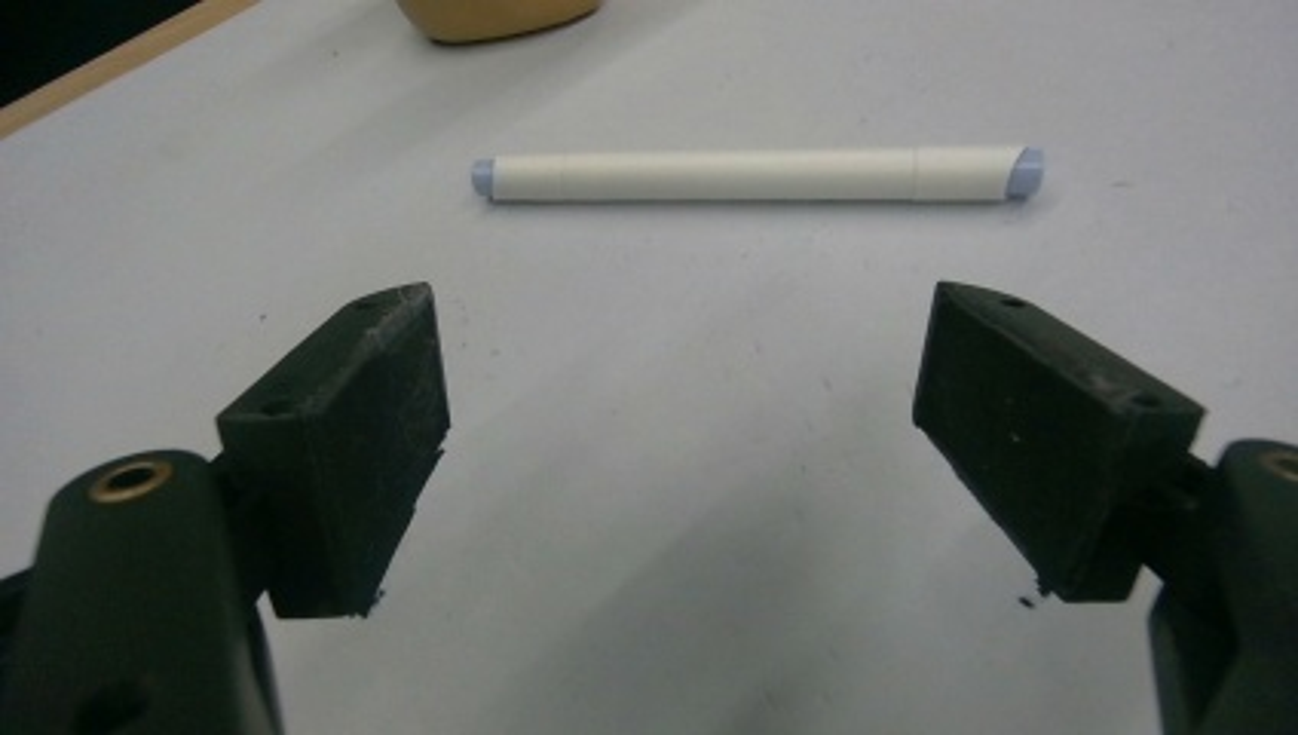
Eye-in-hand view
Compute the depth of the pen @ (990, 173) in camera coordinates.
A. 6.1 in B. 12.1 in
A. 6.1 in
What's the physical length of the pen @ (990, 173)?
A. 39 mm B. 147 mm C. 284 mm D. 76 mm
B. 147 mm
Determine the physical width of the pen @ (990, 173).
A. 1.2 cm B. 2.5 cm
A. 1.2 cm
